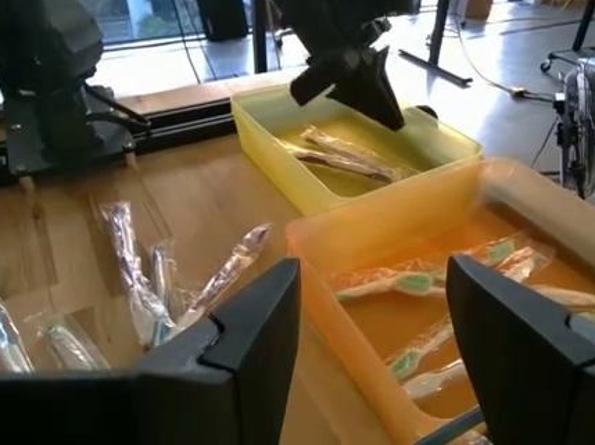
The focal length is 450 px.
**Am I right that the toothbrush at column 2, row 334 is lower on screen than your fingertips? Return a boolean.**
True

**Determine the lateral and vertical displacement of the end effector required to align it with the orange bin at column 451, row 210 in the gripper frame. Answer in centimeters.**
10.1 to the right and 11.7 down

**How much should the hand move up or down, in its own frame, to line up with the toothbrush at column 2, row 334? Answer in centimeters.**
14.7 down

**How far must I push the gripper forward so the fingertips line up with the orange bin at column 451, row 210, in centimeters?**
32.0

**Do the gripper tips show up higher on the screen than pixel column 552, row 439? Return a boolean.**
True

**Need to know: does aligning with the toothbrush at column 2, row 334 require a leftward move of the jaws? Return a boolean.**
True

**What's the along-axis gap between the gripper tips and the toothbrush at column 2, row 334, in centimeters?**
16.2

